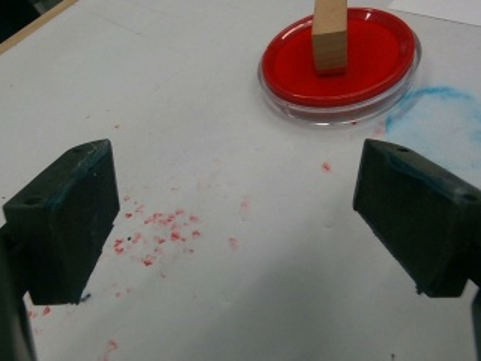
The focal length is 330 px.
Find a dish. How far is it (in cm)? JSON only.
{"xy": [366, 71], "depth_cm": 15.9}
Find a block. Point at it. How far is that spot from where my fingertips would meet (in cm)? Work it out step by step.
Where the fingertips would meet: pixel (234, 166), depth ≈ 10.8 cm
Block: pixel (329, 38), depth ≈ 14.8 cm
Ahead = object depth − fingertip depth = 14.8 − 10.8 = 4.0 cm
Right of the fingertips ≈ 4.5 cm
Down from the fingertips ≈ -6.0 cm
Straight-line distance = √(ahead² + right² + down²) = √(4.0² + 4.5² + (-6.0)²) = 8.5 cm
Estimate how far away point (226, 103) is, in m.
0.196
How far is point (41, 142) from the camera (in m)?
0.232
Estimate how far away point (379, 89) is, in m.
0.150
